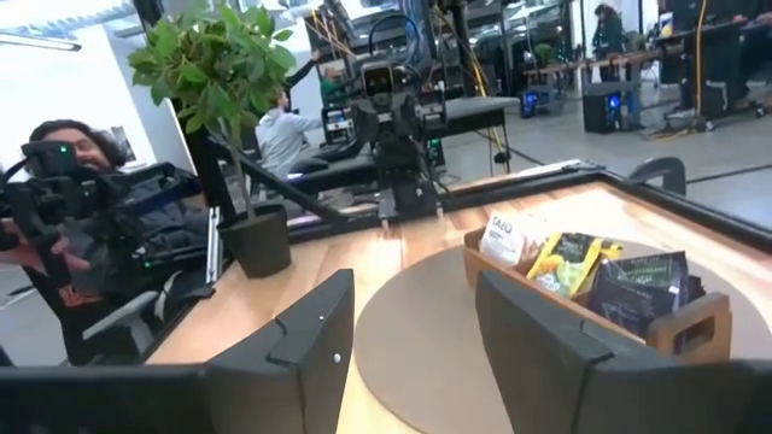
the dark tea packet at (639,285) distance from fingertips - 262 millimetres
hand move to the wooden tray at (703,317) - right: 208 millimetres, down: 100 millimetres, forward: 129 millimetres
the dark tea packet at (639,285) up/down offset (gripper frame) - down: 94 millimetres
